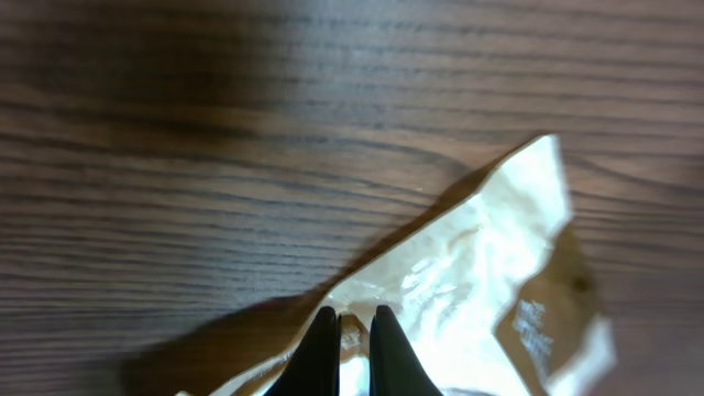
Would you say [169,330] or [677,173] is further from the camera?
[677,173]

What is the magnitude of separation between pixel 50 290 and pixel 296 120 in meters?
0.098

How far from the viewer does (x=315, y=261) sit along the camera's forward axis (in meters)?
0.136

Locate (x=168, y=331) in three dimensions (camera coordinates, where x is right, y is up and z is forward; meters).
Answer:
(-0.068, -0.049, 0.132)

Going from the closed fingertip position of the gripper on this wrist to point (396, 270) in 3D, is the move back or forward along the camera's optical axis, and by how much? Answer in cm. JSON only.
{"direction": "forward", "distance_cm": 3.7}

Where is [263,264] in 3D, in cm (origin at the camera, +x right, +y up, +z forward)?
(-3.3, -2.4, 13.1)

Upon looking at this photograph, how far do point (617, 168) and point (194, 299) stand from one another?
183mm

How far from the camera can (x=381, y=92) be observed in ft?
0.387

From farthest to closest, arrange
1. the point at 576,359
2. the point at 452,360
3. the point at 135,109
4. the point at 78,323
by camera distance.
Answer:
the point at 576,359 > the point at 452,360 > the point at 78,323 > the point at 135,109

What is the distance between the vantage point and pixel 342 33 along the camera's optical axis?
0.355ft

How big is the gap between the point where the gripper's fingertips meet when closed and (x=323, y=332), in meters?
0.019

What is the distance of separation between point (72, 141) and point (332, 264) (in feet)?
0.301

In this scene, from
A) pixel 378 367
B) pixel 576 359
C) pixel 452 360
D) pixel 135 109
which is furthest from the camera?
pixel 576 359

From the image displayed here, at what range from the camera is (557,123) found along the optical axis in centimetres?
13.9

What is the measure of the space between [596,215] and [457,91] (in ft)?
0.317

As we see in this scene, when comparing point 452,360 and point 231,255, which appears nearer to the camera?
point 231,255

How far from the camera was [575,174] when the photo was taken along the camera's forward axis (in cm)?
15.1

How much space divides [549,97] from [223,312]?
0.484ft

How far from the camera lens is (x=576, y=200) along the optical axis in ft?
0.514

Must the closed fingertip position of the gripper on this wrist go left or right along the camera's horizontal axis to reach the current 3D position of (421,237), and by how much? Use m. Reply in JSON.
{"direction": "right", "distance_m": 0.026}

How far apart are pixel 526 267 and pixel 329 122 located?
0.104m

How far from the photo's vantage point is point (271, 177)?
12.0 cm

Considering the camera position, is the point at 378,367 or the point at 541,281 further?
the point at 541,281

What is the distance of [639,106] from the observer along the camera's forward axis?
146mm

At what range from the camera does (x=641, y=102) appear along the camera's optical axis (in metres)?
0.145

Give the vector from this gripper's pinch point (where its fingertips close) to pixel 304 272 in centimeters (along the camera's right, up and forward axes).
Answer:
(-1.8, 0.6, 4.1)

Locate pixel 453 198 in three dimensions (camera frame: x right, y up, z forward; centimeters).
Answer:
(4.0, 0.0, 14.0)
